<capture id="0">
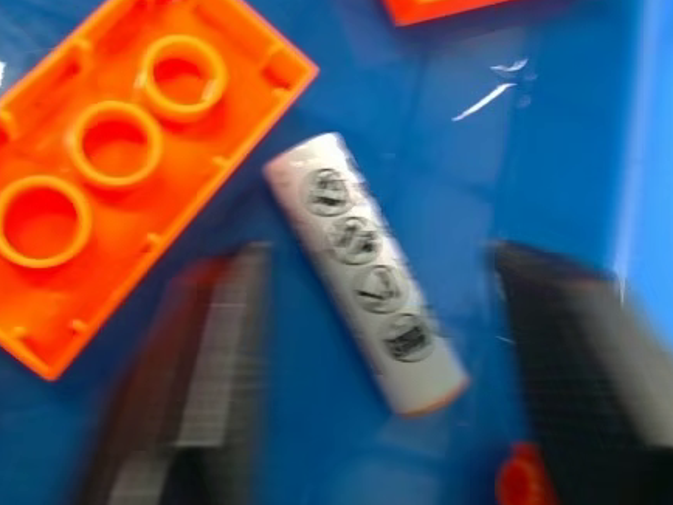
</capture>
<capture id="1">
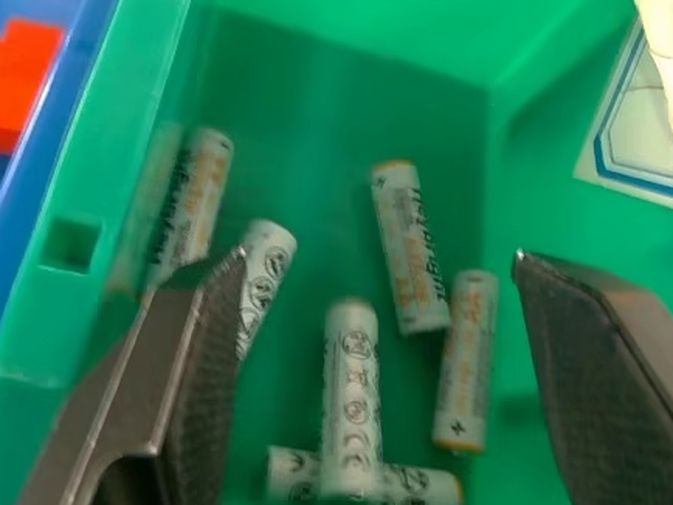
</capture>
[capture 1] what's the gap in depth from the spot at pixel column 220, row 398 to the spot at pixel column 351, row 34 Approx. 15.4 centimetres
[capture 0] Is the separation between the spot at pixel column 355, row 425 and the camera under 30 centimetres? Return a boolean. True
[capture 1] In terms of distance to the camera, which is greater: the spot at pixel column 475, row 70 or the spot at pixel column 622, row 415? The spot at pixel column 475, row 70
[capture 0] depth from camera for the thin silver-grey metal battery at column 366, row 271 Approx. 10.9 centimetres
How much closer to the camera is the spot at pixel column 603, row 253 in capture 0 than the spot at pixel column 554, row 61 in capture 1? 7.4 centimetres
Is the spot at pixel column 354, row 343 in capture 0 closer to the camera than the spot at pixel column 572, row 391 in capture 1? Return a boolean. False
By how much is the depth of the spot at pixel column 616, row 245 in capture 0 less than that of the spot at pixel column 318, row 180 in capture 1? 7.9 centimetres
